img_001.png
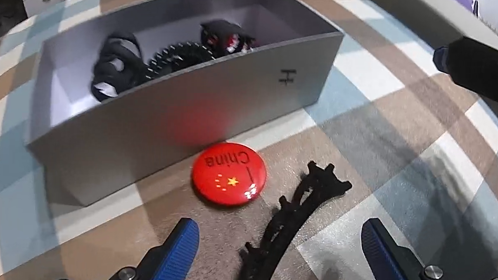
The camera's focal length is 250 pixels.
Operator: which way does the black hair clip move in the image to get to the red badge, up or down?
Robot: up
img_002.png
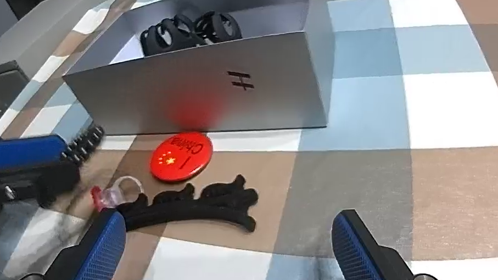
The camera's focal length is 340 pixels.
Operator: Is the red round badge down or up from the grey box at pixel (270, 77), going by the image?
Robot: down
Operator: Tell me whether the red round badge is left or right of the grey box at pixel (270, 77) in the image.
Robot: left
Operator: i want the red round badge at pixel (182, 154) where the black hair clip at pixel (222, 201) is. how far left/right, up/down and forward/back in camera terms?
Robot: 2.6 centimeters to the right, 2.0 centimeters down, 4.0 centimeters back
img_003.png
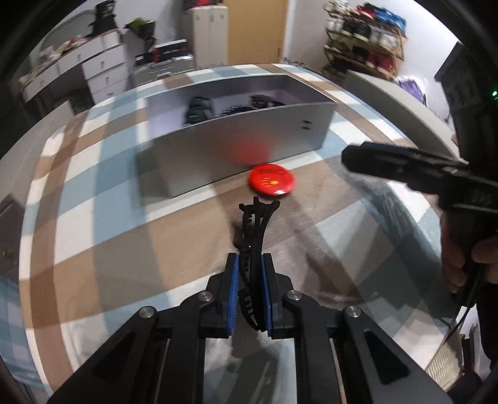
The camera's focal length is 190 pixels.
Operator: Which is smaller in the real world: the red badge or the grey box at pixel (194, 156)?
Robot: the red badge
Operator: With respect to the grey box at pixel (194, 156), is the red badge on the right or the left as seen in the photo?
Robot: right
